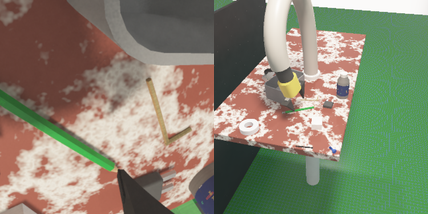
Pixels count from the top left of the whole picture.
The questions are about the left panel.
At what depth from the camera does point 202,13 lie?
0.492 feet

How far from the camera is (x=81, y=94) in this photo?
156mm

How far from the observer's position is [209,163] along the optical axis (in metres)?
0.27

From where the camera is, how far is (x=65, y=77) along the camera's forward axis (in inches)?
5.73

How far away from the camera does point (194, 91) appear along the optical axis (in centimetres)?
19.1

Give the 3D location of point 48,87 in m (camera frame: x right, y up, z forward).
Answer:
(-0.034, 0.012, 0.145)

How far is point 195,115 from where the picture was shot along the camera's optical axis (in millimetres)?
208

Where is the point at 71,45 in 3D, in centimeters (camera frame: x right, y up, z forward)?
(-1.9, 3.4, 13.6)

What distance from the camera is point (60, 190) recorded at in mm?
202

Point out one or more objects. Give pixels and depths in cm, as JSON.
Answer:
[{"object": "hex key", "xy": [161, 117], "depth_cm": 18.8}, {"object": "plug", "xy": [155, 183], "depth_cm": 22.0}, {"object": "pencil", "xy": [34, 118], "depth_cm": 14.4}]

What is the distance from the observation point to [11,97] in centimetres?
13.4
